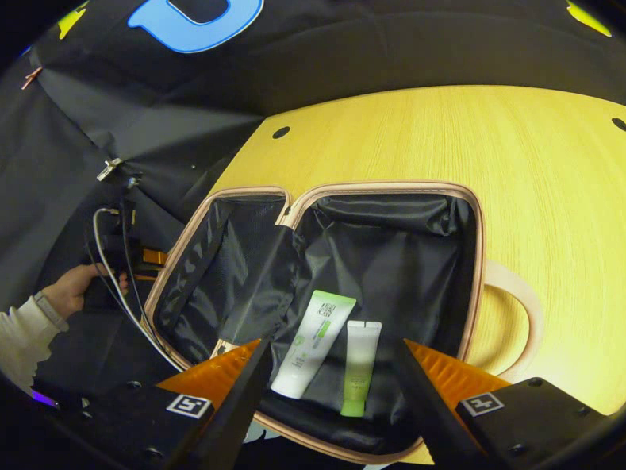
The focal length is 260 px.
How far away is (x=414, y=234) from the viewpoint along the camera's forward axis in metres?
0.275

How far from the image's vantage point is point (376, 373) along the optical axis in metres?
0.209

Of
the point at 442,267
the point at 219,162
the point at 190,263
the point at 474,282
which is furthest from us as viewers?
the point at 219,162

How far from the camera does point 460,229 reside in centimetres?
23.2

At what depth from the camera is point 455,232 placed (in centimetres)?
24.1

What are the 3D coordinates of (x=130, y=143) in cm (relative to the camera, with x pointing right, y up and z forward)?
(-60.6, 33.9, 62.3)

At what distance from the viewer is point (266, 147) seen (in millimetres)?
640

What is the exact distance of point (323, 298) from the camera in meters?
0.276

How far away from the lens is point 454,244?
0.788 feet

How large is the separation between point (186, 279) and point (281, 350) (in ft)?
0.765

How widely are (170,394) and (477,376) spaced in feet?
0.417

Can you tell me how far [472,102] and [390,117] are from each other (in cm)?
19.3

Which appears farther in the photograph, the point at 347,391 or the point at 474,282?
the point at 347,391

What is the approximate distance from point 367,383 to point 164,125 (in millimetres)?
907

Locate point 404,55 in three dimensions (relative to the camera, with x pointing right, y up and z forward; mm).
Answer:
(192, 445, 394)

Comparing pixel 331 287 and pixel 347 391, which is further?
pixel 331 287

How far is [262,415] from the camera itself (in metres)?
0.185

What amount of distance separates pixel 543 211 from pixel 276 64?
64.5cm

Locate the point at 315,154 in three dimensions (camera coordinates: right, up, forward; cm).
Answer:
(0.4, 19.4, 51.6)

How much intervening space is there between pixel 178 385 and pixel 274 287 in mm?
199

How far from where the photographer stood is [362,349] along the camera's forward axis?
0.226 meters

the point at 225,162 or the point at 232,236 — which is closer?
the point at 232,236

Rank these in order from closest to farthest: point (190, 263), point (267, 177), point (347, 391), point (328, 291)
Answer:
point (347, 391)
point (328, 291)
point (190, 263)
point (267, 177)
